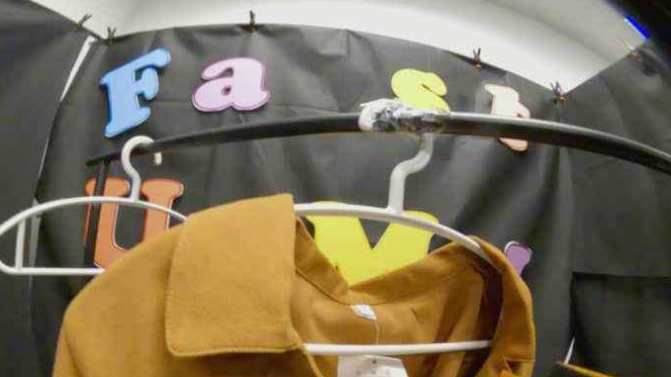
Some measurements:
Prompt: Compute the depth difference, the spot at pixel (x=172, y=123) minus the spot at pixel (x=230, y=321). A rough figure will do.
Response: 705mm

Prompt: Compute the depth difference, the spot at pixel (x=301, y=177) minus the spot at pixel (x=423, y=273). A rough figure will do.
Response: 595mm

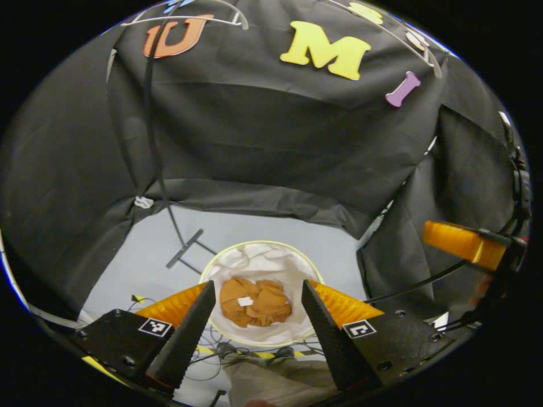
Prompt: Compute the depth difference, the spot at pixel (x=326, y=270) minus the spot at pixel (x=346, y=189). A rough figure will do.
Response: 162mm

Prompt: Compute the depth difference, the spot at pixel (x=195, y=228) minus the spot at pixel (x=219, y=91). A rough figure will do.
Response: 525mm

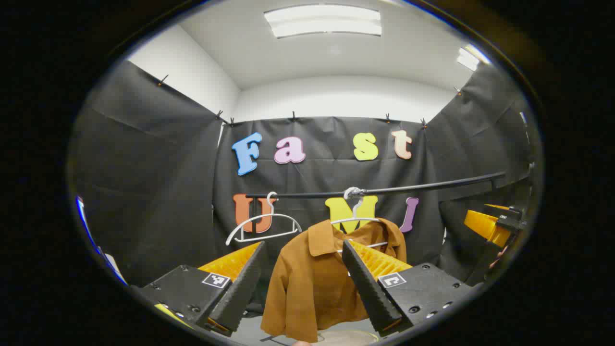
Prompt: Compute the depth difference, the spot at pixel (x=287, y=67) minus the spot at pixel (x=378, y=173). A rough figure will do.
Response: 1082mm

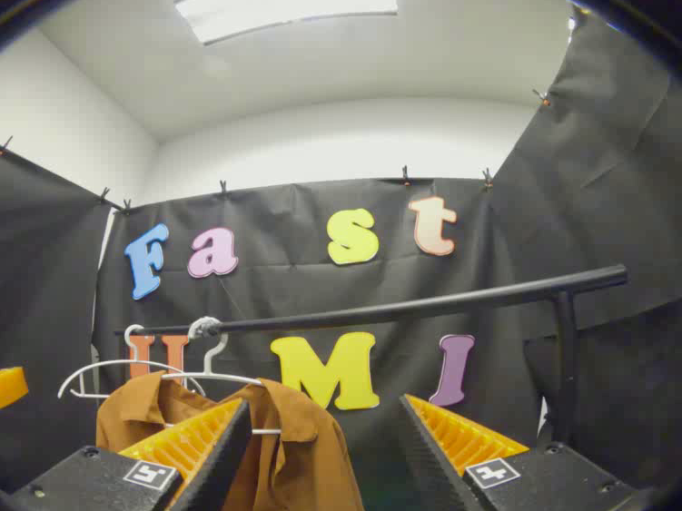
Prompt: Compute the depth difference, the spot at pixel (x=273, y=134) minus the spot at pixel (x=101, y=375). A rough figure will do.
Response: 1506mm

